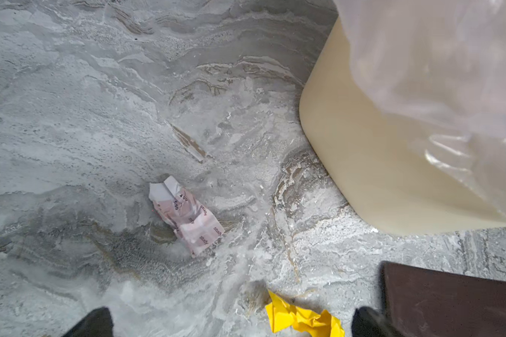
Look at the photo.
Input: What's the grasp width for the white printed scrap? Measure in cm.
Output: 3.2 centimeters
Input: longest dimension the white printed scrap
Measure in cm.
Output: 7.0 centimeters
